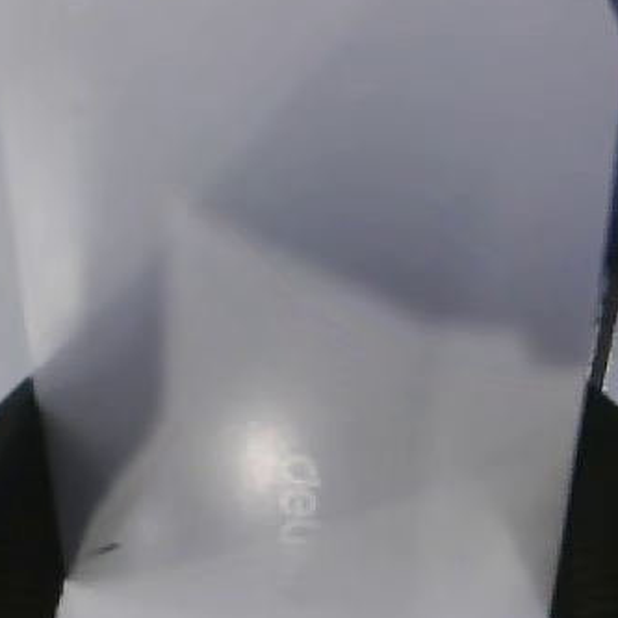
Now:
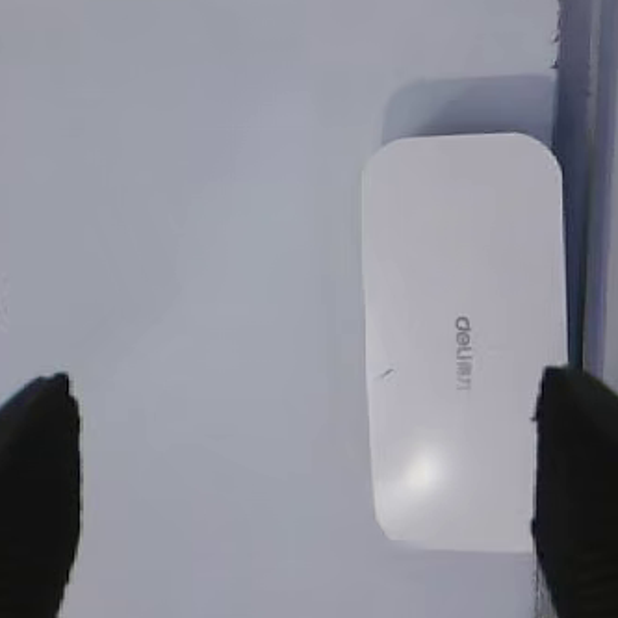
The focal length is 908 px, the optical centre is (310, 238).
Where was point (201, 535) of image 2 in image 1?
out of view
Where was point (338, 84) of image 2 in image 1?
out of view
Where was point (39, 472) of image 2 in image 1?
on the gripper
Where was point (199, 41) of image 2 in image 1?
out of view
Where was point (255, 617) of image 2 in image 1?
out of view
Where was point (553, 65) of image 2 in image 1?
out of view
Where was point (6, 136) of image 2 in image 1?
out of view
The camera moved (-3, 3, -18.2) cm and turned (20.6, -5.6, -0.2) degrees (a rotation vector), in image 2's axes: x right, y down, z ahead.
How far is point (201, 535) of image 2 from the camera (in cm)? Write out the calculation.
Match in image 1: out of view, so can't triangulate
Estimated depth ~ 33.3 cm
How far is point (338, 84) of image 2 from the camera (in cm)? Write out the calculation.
Match in image 1: out of view, so can't triangulate
Estimated depth ~ 31.1 cm
